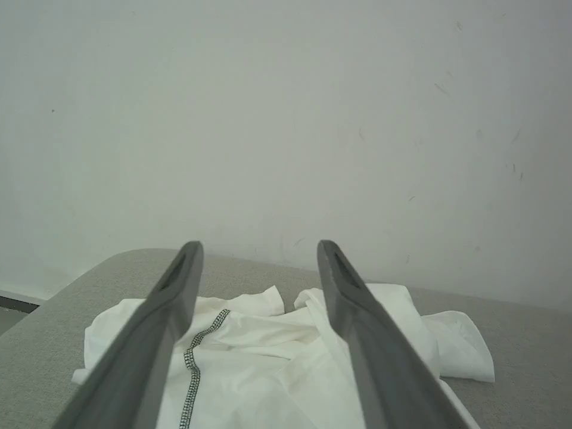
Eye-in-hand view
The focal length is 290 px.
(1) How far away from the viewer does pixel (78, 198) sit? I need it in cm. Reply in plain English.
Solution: The z-distance from the camera to pixel (78, 198) is 64.2 centimetres.
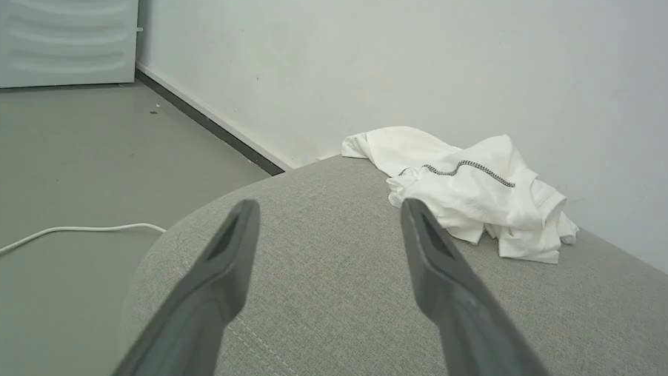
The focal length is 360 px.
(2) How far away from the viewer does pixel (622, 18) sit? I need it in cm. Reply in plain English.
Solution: The z-distance from the camera to pixel (622, 18) is 54.0 centimetres.
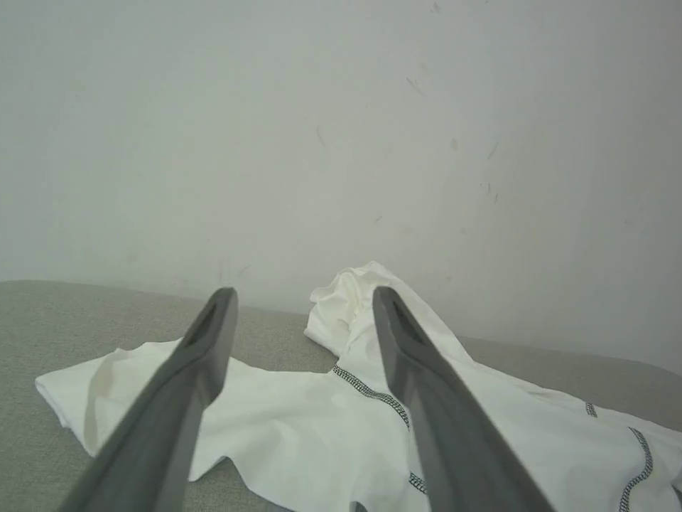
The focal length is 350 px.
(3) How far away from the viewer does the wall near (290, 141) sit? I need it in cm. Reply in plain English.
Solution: The z-distance from the camera to the wall near (290, 141) is 49.7 centimetres.
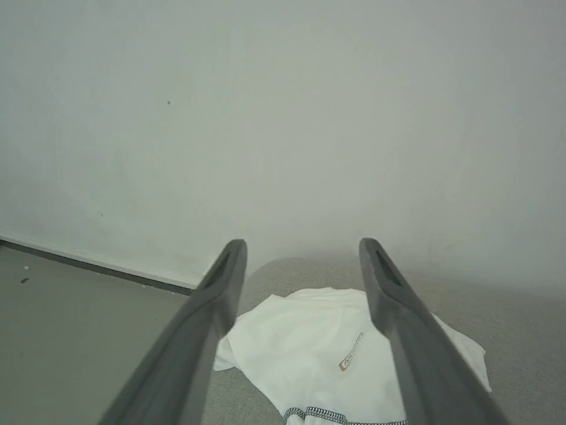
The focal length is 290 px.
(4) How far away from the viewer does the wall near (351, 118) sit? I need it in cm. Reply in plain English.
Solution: The z-distance from the camera to the wall near (351, 118) is 46.0 centimetres.
